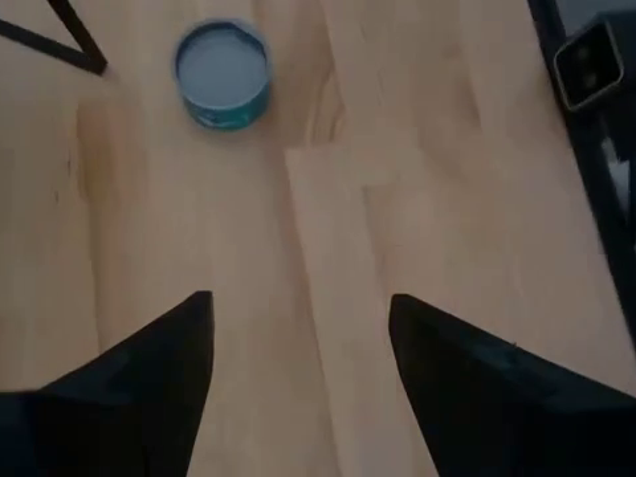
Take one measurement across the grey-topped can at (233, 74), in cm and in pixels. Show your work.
Physical size ≈ 6.1 cm
Endpoints: (175, 74), (269, 74)
Apparent size = 269 - 175 = 94 px
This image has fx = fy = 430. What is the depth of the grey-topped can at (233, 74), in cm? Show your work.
Depth = focal length * physical size / apparent size = 430 * 6.1 / 94 = 27.9 cm
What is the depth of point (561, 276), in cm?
27.8
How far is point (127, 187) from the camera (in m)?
0.290
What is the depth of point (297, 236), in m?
0.283
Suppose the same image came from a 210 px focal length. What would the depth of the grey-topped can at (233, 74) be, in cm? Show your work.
Depth = focal length * physical size / apparent size = 210 * 6.1 / 94 = 13.6 cm
